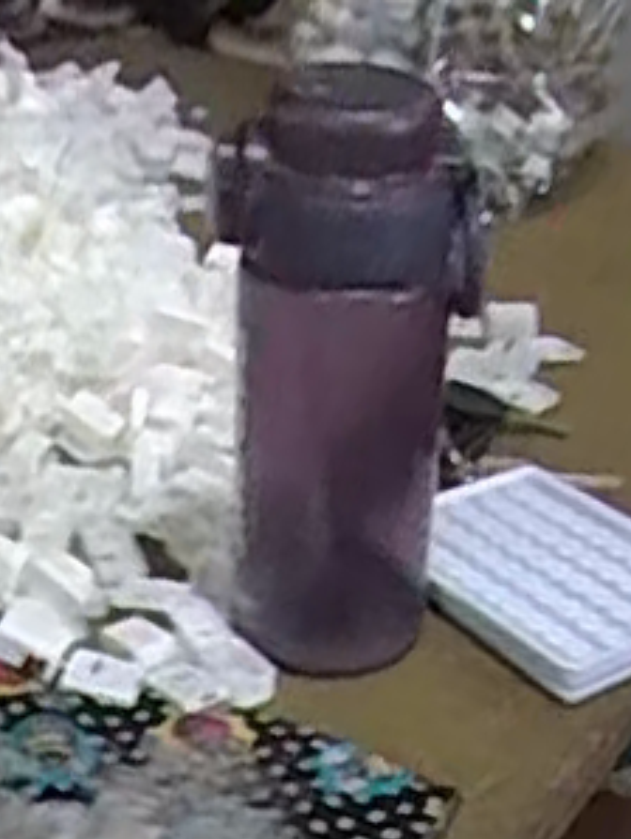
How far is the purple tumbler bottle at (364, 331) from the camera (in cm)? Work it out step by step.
Edges: (341, 61), (364, 673)
True span ≈ 21.5 cm
Apparent span = √((364 − 341)² + (673 − 61)²) = 612 px
Focal length ≈ 1620 px
Distance from the camera = focal length × true span ÷ apparent span = 1620 × 21.5 ÷ 612 = 56.9 cm
